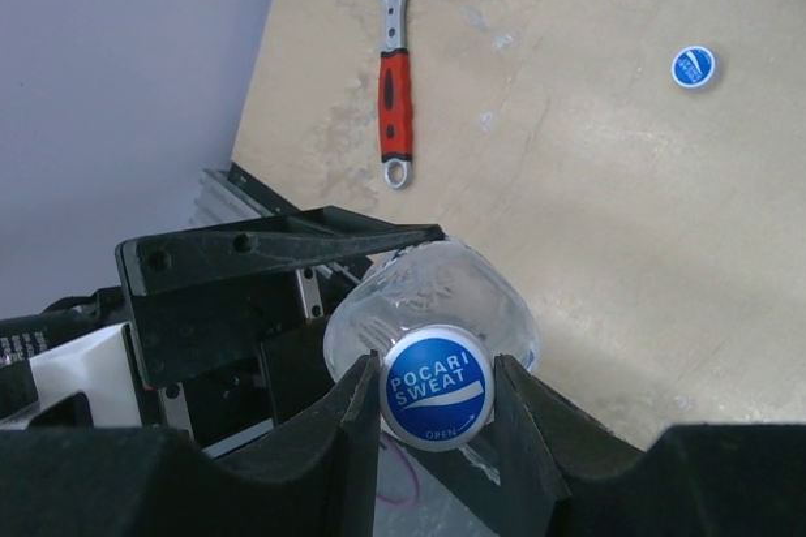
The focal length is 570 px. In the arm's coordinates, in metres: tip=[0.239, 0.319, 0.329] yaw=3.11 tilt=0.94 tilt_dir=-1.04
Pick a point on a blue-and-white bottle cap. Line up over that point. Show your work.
Blue-and-white bottle cap: pixel (436, 373)
Where the gripper would land: (536, 339)
Error right in the image ≈ 0.011 m (measured parallel to the ground, though from here the point appears left of the landing spot)
Error up in the image ≈ 0.003 m
Image right, in the arm's axes = (cos(yaw), sin(yaw)) = (cos(3.11), sin(3.11)) = (-1.000, 0.032)
Image up, in the arm's axes = (-sin(yaw), cos(yaw)) = (-0.032, -1.000)
Move = error right * image right + error up * image up = 0.011 * (-1.000, 0.032) + 0.003 * (-0.032, -1.000) = (-0.011, -0.003) m
New position = tip + move = (0.239, 0.319) + (-0.011, -0.003) = (0.228, 0.316) m
Distance to move = sqrt((-0.011)^2 + (-0.003)^2) = 0.011 m
Lined up to begin with (within 0.02 m)? 0.011 < 0.02, so yes
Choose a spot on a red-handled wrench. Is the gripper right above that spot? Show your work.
Red-handled wrench: pixel (394, 84)
Where the gripper would land: (536, 339)
Error right in the image ≈ -0.270 m
Error up in the image ≈ 0.185 m
Image right, in the arm's axes = (cos(yaw), sin(yaw)) = (cos(3.11), sin(3.11)) = (-1.000, 0.032)
Image up, in the arm's axes = (-sin(yaw), cos(yaw)) = (-0.032, -1.000)
Move = error right * image right + error up * image up = -0.270 * (-1.000, 0.032) + 0.185 * (-0.032, -1.000) = (0.264, -0.194) m
New position = tip + move = (0.239, 0.319) + (0.264, -0.194) = (0.503, 0.125) m
Distance to move = sqrt(0.264^2 + (-0.194)^2) = 0.328 m
Lined up (within 0.02 m)? 0.328 >= 0.02, so no
